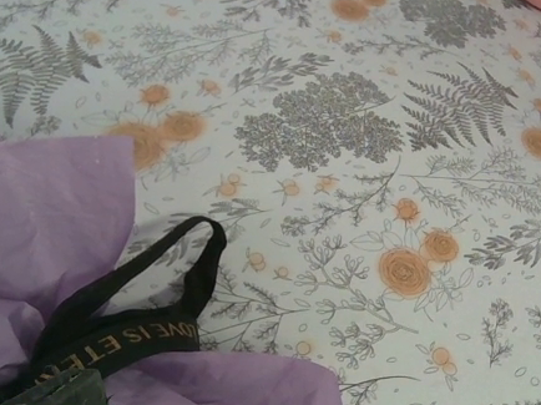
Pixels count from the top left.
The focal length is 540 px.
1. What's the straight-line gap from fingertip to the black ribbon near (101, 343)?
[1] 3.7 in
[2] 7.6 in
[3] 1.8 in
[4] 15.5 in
2
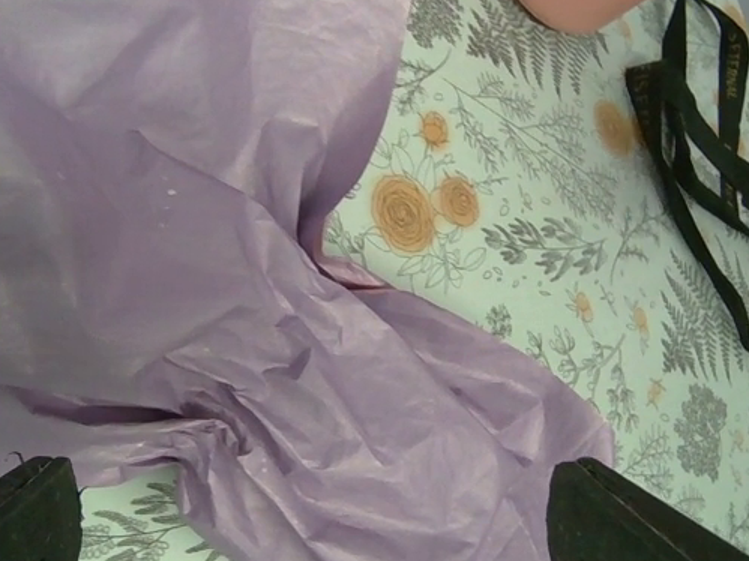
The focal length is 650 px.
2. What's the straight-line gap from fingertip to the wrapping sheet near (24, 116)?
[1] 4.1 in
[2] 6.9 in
1
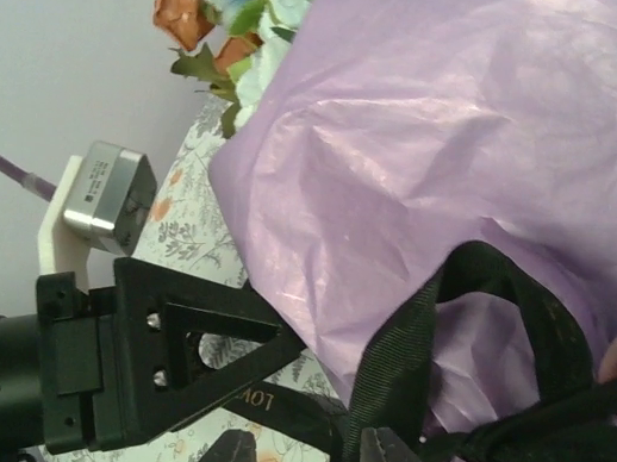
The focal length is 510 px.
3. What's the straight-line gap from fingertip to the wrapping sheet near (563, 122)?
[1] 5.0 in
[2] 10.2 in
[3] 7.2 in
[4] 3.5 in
1
